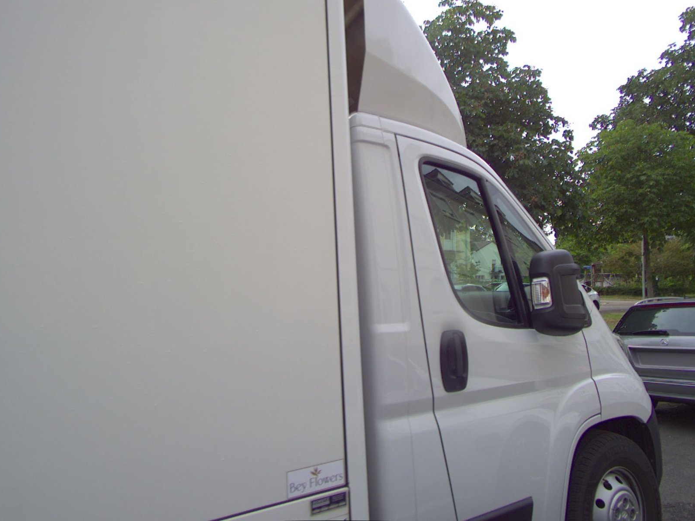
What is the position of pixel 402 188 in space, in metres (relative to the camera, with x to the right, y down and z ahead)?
(0.22, -0.27, 1.69)

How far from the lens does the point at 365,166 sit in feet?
4.63

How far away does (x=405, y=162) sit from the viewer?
157 centimetres

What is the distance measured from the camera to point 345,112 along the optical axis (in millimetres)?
1681

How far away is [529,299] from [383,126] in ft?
3.17

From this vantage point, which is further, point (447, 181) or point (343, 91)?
point (447, 181)

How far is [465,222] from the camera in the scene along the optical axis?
66.7 inches

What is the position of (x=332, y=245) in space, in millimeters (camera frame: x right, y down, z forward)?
(-42, -41, 1196)

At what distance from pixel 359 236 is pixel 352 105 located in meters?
0.54

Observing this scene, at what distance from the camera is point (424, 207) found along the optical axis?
1682 millimetres

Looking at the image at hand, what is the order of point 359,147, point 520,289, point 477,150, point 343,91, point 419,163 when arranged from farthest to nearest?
point 477,150 > point 520,289 > point 419,163 > point 343,91 > point 359,147

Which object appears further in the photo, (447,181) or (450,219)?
(447,181)

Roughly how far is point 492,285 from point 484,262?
0.49ft

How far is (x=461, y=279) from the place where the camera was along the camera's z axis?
1.59 meters

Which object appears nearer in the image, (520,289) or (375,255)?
(375,255)

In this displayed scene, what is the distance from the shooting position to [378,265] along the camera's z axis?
1.37 meters

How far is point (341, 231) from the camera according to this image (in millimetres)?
1423

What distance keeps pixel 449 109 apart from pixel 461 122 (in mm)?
95

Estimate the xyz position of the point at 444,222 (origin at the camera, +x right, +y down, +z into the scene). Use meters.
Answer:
(0.37, -0.14, 1.64)

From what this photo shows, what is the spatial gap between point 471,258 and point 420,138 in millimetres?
530

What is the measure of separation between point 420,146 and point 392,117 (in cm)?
16

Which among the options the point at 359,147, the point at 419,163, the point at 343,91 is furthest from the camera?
the point at 419,163

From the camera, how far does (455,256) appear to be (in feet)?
5.40
